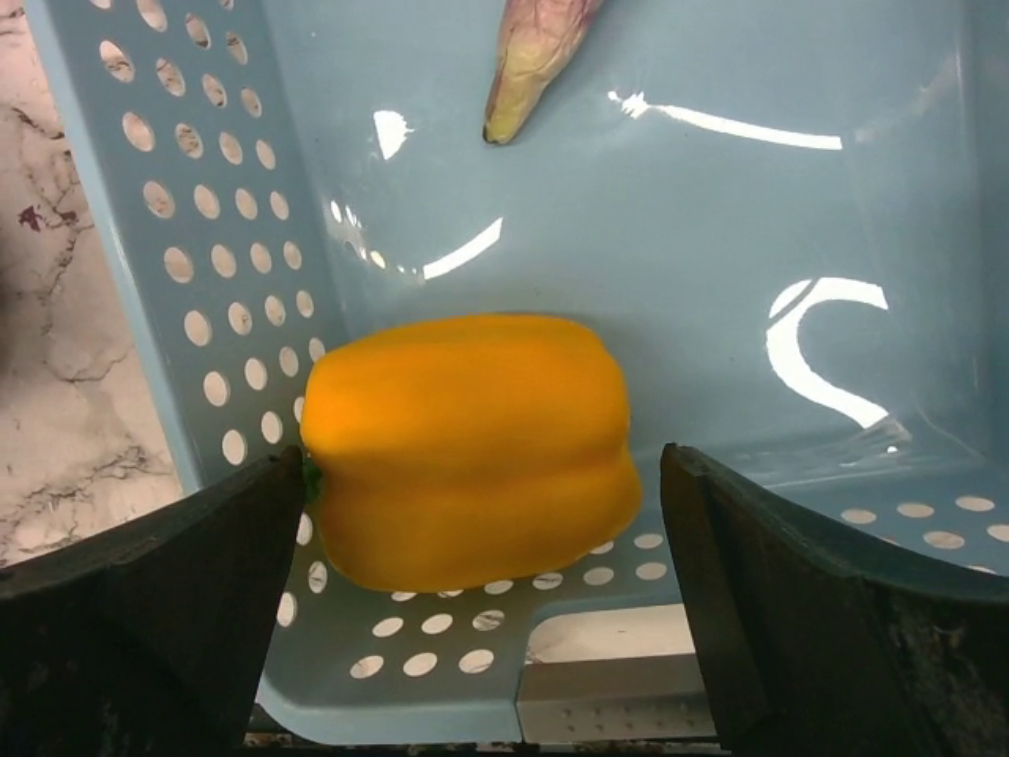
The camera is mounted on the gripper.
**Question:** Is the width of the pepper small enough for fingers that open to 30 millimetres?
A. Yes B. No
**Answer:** B. No

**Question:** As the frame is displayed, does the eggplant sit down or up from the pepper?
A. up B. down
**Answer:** A. up

